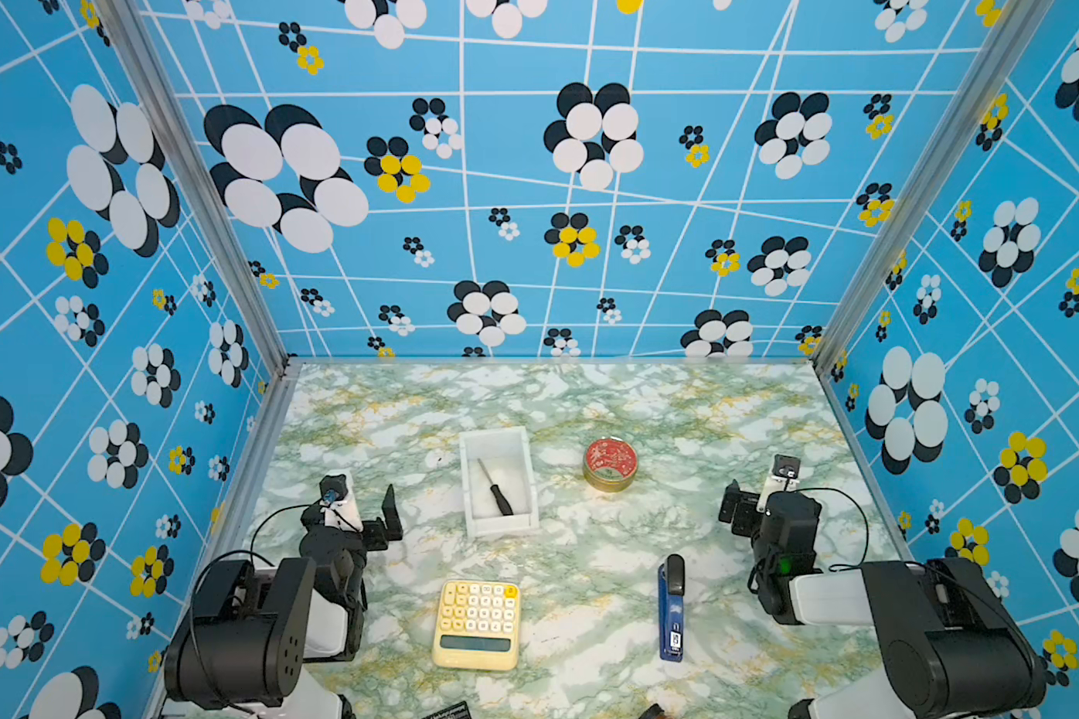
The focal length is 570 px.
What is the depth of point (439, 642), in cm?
83.7
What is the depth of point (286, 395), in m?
1.19
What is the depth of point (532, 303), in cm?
116.9
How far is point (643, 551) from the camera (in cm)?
95.3
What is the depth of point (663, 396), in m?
1.17
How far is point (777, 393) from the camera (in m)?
1.17
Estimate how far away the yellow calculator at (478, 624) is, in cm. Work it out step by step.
Opposite edges: (436, 621), (520, 627)
Physical span ~ 12.7 cm
Span in the image = sqrt((520 - 436)**2 + (627 - 621)**2) = 84 px
Depth = focal length * physical span / span in the image = 570 * 12.7 / 84 = 86.2 cm
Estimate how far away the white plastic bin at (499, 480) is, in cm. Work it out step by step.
Opposite edges: (466, 483), (532, 477)
Physical span ~ 12.4 cm
Span in the image = sqrt((532 - 466)**2 + (483 - 477)**2) = 66 px
Depth = focal length * physical span / span in the image = 570 * 12.4 / 66 = 107.1 cm
